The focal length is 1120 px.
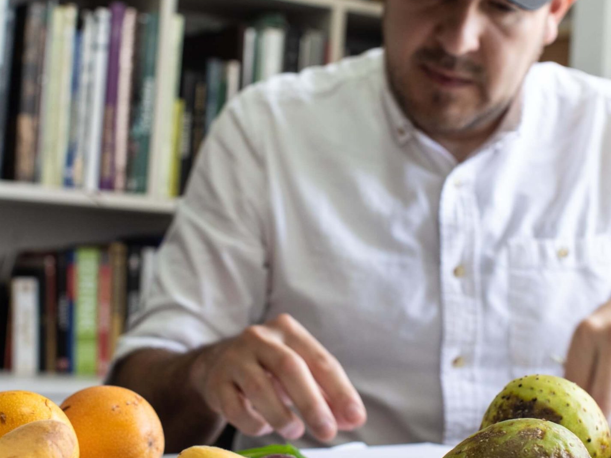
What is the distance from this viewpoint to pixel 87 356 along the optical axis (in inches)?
88.4

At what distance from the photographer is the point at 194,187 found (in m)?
1.72

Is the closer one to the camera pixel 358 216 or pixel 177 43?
pixel 358 216

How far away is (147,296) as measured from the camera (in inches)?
64.8

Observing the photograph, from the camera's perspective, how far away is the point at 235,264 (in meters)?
1.63

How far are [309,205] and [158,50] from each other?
0.75 meters

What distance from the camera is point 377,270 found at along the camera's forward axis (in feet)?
5.35

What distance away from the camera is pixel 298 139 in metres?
1.72

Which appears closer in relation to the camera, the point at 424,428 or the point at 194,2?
the point at 424,428

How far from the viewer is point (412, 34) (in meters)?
1.55

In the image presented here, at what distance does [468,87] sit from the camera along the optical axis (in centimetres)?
156

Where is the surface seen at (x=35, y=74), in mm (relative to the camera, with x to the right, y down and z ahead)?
(-512, -294, 2155)

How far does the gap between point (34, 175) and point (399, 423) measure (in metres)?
0.96

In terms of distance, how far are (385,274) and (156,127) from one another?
81cm

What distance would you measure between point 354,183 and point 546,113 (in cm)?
35

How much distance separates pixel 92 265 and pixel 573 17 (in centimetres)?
112

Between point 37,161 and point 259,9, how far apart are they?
65cm

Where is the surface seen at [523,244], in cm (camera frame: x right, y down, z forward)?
(32, 2, 166)

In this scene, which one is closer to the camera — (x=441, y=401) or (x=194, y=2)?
(x=441, y=401)

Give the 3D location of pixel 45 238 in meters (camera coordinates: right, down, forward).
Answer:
(-0.56, 0.02, 2.44)

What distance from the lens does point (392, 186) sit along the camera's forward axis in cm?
167
